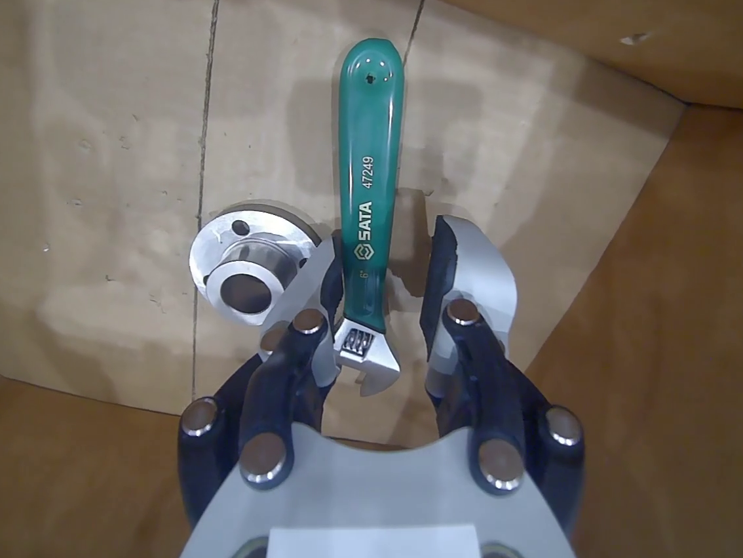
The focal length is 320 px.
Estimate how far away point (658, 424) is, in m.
0.100
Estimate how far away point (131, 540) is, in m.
0.119
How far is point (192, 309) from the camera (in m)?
0.142
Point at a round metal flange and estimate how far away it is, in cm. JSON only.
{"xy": [247, 255], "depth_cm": 11.6}
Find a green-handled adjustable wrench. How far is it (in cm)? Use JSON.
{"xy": [373, 67], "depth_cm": 9.8}
